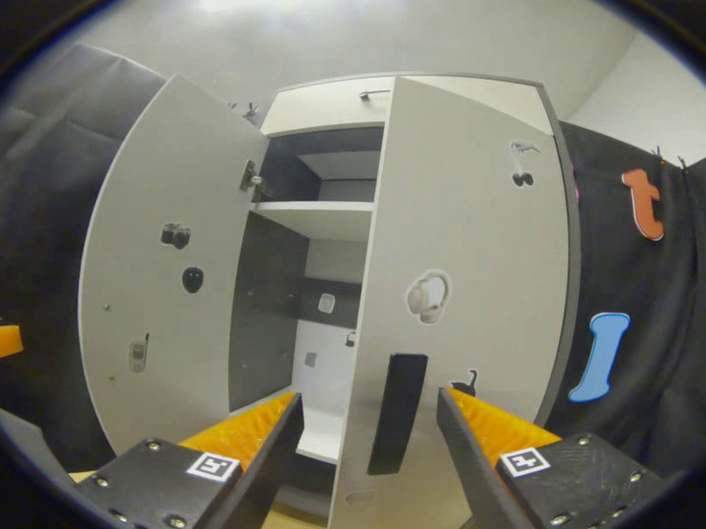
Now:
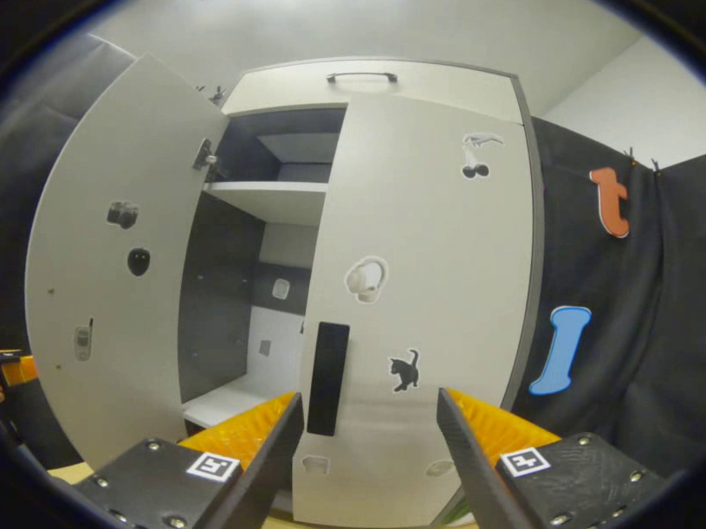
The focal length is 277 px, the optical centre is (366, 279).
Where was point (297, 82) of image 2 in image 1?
[331, 101]
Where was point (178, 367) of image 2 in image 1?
[228, 379]
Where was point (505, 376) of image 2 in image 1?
[543, 383]
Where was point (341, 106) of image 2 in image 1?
[379, 125]
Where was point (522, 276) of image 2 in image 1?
[561, 287]
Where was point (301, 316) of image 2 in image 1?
[349, 329]
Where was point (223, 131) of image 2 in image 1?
[265, 151]
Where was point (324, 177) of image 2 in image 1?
[368, 195]
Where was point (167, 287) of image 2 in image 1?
[220, 303]
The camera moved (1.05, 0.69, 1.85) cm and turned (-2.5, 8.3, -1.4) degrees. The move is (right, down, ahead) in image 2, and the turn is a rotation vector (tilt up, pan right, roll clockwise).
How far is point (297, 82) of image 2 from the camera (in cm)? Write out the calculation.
Same point in image 1: (331, 101)
Lens distortion: too large to triangulate
Depth ≈ 36.6 cm
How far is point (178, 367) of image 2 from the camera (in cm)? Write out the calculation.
Same point in image 1: (228, 379)
Lens distortion: too large to triangulate
Depth ≈ 36.9 cm
